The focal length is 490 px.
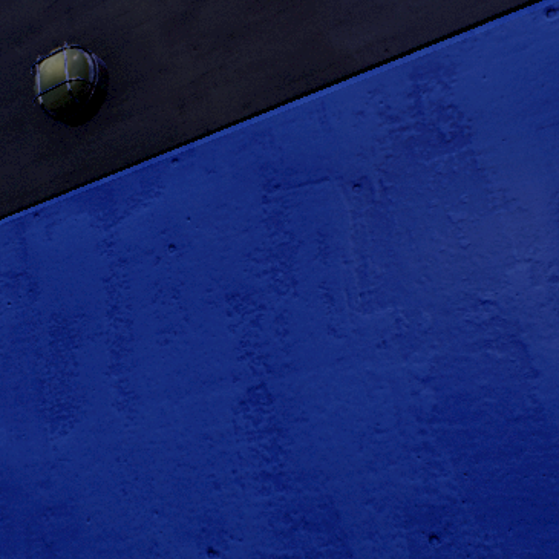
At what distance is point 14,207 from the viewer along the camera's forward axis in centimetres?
321

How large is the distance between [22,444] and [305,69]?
103 inches

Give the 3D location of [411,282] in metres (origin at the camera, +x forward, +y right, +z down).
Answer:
(2.10, 0.57, 0.01)

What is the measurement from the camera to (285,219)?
2394 millimetres

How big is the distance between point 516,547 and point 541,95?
178cm

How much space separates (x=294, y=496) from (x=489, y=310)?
117cm

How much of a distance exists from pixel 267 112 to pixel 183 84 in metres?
0.58

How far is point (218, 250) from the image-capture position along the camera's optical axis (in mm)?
2530

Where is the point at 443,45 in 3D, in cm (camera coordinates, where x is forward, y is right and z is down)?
(219, 74, -106)

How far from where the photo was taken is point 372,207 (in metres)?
2.22

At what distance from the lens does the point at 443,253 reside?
2.06 m

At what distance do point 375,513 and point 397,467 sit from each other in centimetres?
21

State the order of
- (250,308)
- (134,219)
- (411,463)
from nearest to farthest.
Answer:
(411,463), (250,308), (134,219)

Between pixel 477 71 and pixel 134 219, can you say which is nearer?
pixel 477 71

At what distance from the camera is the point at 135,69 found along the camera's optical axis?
116 inches

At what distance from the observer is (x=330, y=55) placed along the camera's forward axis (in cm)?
242

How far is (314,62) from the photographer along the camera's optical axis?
2451 millimetres

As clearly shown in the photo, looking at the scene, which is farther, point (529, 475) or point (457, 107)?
point (457, 107)

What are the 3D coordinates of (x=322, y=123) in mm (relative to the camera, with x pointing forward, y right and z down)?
(2386, 214, -759)

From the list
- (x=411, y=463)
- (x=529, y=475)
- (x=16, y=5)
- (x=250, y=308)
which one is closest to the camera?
(x=529, y=475)

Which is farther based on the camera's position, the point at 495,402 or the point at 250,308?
the point at 250,308

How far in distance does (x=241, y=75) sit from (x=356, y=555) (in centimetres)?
237

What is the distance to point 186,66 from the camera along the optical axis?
2.79m
